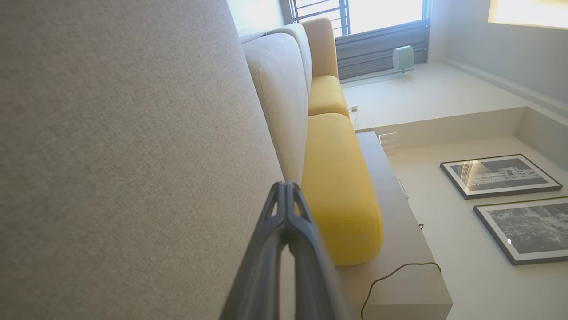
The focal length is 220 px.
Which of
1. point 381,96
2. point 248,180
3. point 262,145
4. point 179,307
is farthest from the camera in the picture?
point 381,96

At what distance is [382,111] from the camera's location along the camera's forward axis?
2248 mm

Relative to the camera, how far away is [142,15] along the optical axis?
0.17 meters

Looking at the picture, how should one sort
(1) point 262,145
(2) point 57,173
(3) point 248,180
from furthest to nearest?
(1) point 262,145 → (3) point 248,180 → (2) point 57,173

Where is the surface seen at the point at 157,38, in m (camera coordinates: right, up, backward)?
(-0.108, 0.111, -0.179)

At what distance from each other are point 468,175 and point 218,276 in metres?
2.04

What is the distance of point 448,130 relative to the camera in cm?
197.1

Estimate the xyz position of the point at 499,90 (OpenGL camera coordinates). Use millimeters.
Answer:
(2245, 823, -2142)

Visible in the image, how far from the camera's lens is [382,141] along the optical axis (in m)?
2.05

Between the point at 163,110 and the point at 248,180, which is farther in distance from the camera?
the point at 248,180

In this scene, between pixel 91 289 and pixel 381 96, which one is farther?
pixel 381 96

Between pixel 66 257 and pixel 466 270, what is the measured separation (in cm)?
155.2

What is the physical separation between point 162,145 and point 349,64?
3.83 meters

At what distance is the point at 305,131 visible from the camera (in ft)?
4.13

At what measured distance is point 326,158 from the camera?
3.930 feet

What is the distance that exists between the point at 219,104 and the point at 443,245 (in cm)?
151.6

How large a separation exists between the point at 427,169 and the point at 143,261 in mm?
2111

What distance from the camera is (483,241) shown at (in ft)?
3.96

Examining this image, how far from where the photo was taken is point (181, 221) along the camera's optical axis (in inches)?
7.31

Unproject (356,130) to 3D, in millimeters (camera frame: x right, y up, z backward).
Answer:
(691, 365, -2047)

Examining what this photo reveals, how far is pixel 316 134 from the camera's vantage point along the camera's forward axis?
1.46 metres

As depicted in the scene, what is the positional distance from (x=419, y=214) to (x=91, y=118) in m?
1.73
